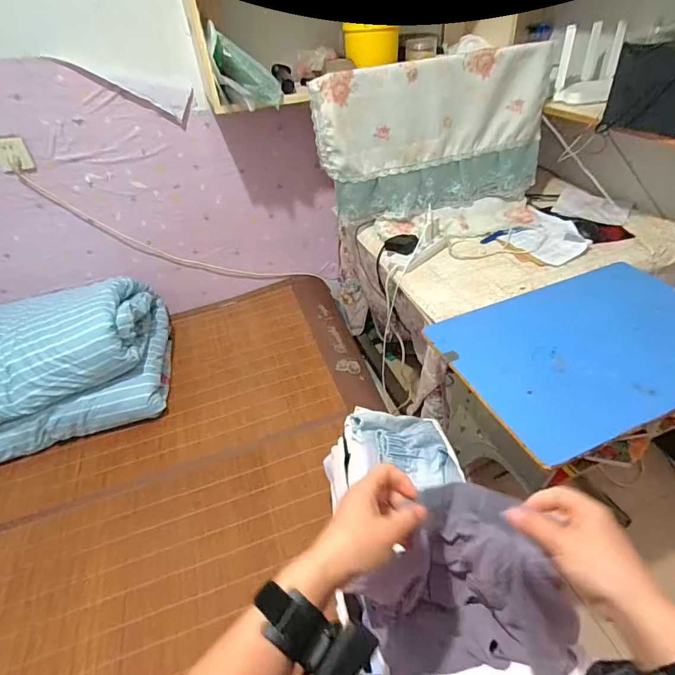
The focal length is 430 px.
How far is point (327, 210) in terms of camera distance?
168.5 centimetres

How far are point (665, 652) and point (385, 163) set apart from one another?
1.254 meters

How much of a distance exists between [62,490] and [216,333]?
27.16 inches

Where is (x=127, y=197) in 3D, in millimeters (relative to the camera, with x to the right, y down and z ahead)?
(-710, -472, 1443)

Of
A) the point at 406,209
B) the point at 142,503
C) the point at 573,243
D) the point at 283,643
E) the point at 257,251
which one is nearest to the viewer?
the point at 283,643

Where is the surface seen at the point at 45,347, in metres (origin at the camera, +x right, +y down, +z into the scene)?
(-0.796, 0.027, 1.167)

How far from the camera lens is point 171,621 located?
0.905m

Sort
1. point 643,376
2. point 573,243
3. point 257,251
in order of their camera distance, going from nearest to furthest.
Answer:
point 643,376 → point 573,243 → point 257,251

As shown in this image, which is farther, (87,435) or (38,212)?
(38,212)

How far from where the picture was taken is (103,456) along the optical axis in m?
1.230

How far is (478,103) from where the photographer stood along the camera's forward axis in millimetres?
1228

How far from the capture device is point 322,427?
121.6 centimetres

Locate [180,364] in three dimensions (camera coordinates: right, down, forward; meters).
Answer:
(-0.550, 0.094, 1.493)

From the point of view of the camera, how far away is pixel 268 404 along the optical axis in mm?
1343

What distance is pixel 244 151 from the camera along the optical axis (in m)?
1.485

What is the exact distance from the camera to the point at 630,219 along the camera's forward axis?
4.437 ft

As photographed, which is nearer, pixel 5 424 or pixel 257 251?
pixel 5 424

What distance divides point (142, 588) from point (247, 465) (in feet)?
1.172

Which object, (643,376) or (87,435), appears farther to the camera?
(87,435)

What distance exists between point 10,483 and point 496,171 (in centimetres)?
171.2

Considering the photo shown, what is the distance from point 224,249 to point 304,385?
67.4 cm

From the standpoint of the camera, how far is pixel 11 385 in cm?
113.3

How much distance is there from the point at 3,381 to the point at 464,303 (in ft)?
4.014
